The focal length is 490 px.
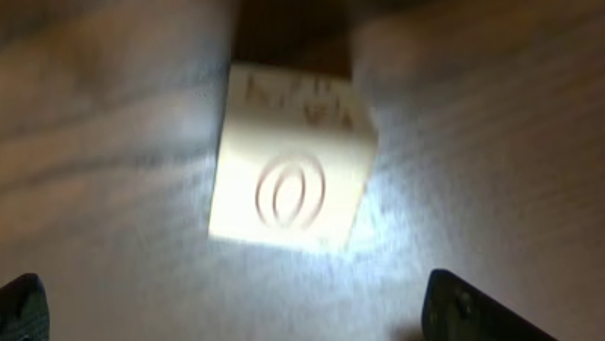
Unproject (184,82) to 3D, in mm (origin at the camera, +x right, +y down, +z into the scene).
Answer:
(-29, -22, 119)

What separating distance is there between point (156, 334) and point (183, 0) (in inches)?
4.39

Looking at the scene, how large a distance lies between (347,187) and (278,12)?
44mm

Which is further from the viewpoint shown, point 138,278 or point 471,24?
point 138,278

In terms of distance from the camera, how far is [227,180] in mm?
98

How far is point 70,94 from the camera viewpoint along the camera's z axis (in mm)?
118

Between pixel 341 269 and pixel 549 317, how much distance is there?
69mm

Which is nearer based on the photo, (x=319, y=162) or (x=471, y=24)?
(x=319, y=162)

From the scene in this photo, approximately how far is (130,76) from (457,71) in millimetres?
80

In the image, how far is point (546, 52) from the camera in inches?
4.87

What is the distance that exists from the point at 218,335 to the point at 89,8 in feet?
0.368

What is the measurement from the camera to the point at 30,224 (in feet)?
0.449

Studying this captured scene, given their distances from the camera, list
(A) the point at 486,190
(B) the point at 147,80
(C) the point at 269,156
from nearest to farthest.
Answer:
(C) the point at 269,156 → (B) the point at 147,80 → (A) the point at 486,190

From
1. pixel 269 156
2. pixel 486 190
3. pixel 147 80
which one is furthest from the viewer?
pixel 486 190

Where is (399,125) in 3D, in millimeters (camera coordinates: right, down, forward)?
(24, -12, 130)

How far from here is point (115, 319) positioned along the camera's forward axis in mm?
159

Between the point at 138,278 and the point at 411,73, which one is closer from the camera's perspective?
the point at 411,73

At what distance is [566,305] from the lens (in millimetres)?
168

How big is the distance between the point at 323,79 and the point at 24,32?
74mm

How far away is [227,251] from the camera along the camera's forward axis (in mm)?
148

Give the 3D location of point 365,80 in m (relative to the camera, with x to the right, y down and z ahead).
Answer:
(0.015, -0.022, 0.123)

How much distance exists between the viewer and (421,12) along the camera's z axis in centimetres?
11.6

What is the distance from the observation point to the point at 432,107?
0.128 meters
